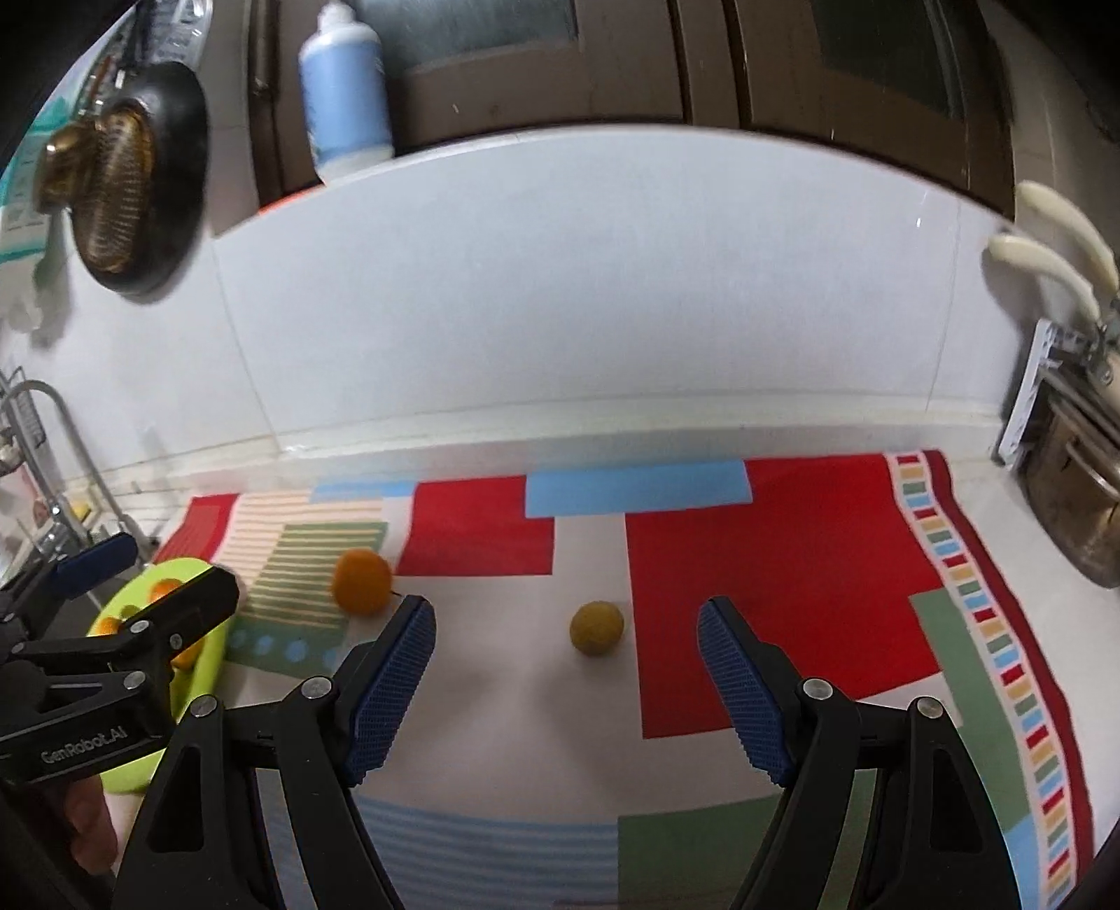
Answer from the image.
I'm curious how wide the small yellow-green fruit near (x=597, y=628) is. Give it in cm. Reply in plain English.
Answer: To grasp the small yellow-green fruit near (x=597, y=628), the gripper must open about 2.7cm.
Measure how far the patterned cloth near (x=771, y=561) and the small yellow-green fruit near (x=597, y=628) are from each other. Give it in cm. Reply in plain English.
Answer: The Euclidean distance from the patterned cloth near (x=771, y=561) to the small yellow-green fruit near (x=597, y=628) measures 11.8cm.
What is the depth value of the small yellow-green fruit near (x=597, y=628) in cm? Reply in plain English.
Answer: The distance between the lens and the small yellow-green fruit near (x=597, y=628) is 20.1cm.
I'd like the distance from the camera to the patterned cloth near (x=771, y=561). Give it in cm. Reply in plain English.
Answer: Seen from the camera, the patterned cloth near (x=771, y=561) lies at a depth of 23.8cm.
